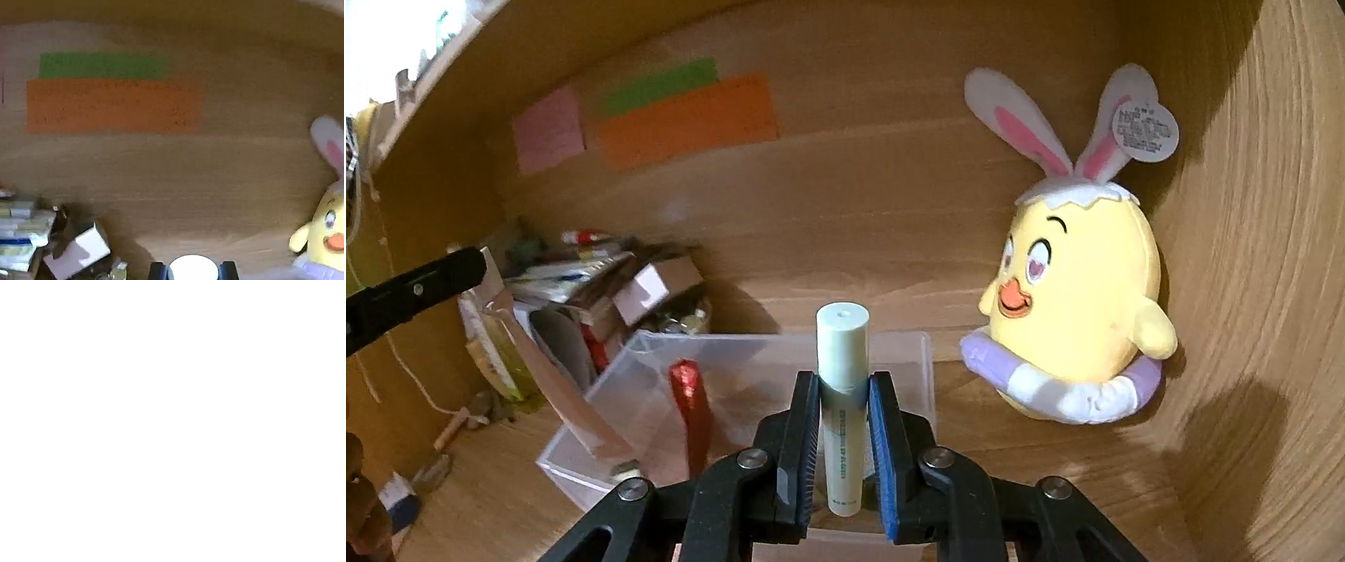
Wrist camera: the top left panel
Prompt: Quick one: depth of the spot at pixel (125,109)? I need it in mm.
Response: about 346 millimeters

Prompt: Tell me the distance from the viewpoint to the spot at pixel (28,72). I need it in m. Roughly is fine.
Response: about 0.31 meters

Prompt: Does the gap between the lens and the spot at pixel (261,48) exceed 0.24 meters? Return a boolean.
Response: true

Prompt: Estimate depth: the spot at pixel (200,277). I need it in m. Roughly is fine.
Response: about 0.11 meters

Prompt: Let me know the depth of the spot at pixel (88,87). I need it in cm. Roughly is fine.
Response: about 33 centimeters

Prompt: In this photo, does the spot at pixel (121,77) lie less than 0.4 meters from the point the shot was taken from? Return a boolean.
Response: true

